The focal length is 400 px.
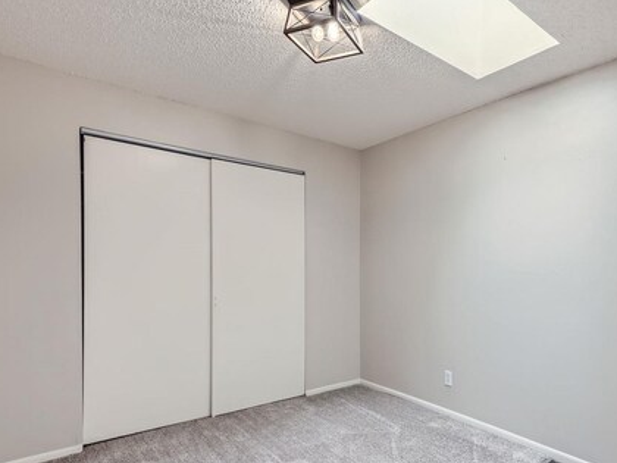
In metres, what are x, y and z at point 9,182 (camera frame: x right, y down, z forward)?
(-1.75, -0.28, 2.69)

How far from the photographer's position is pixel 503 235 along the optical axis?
2680 millimetres

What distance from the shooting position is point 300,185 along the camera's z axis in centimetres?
380

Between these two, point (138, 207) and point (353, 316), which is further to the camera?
point (353, 316)

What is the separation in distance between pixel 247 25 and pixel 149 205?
154 cm

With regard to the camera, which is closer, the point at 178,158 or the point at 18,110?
the point at 18,110

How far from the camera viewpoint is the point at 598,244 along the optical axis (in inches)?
83.5

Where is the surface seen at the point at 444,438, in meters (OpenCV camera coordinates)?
(0.96, 1.46, 2.58)

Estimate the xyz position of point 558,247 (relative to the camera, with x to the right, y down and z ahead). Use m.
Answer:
(1.61, 0.10, 2.32)

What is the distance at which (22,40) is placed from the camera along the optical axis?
99.6 inches

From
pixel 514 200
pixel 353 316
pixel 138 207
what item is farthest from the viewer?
pixel 353 316

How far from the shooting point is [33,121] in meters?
2.79

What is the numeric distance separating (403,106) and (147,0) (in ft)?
5.79

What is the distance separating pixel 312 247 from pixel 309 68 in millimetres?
1740

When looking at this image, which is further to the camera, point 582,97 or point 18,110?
point 18,110

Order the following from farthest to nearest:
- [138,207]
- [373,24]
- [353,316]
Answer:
[353,316] → [138,207] → [373,24]

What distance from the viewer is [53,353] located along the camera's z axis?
8.95 ft

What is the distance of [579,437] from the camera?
2.11m

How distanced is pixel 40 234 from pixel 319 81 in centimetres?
201

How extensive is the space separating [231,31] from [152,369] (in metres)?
2.34

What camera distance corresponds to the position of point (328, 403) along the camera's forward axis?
3425mm

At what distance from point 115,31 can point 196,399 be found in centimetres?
253

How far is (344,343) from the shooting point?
396cm
